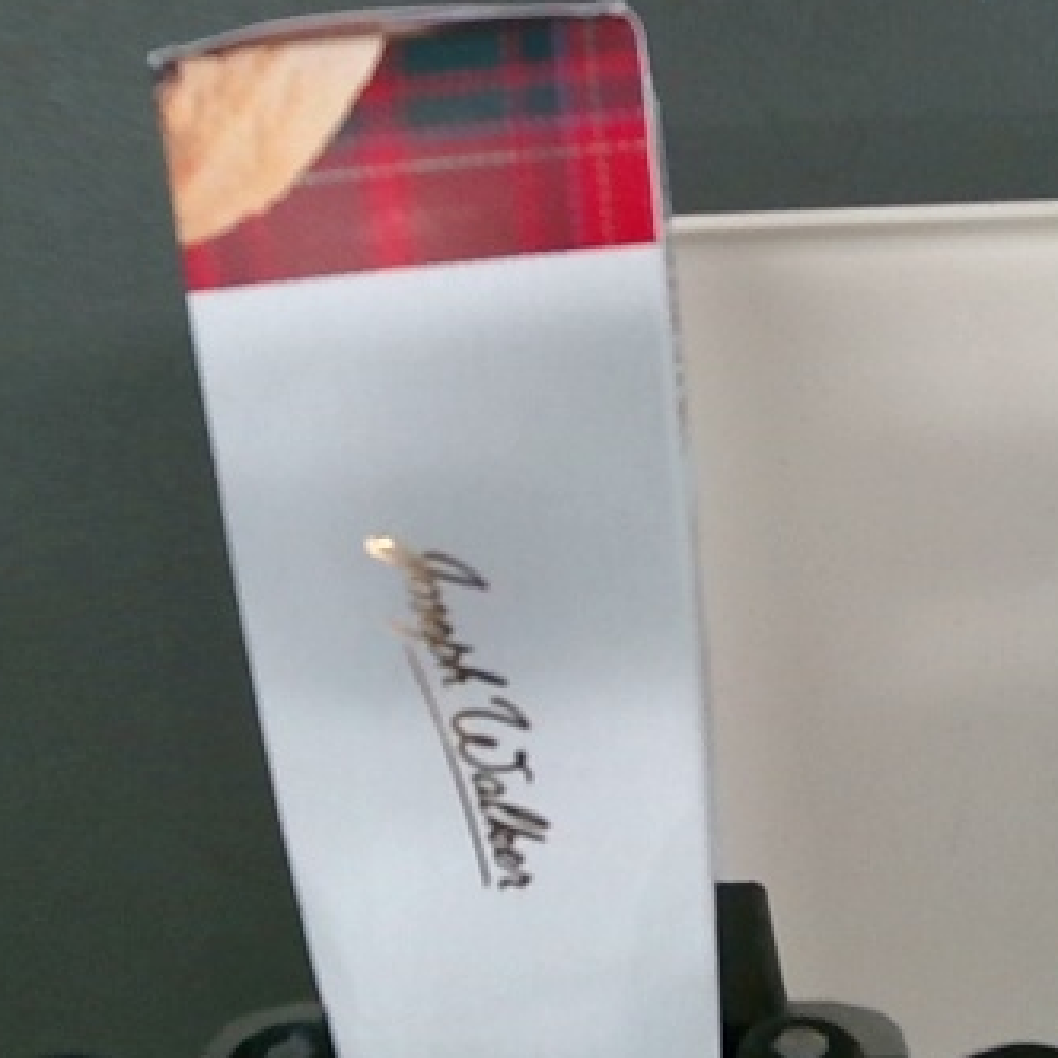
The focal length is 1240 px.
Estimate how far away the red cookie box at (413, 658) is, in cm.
9.3
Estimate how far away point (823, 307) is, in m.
0.267
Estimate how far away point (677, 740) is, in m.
0.095
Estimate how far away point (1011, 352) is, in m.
0.272
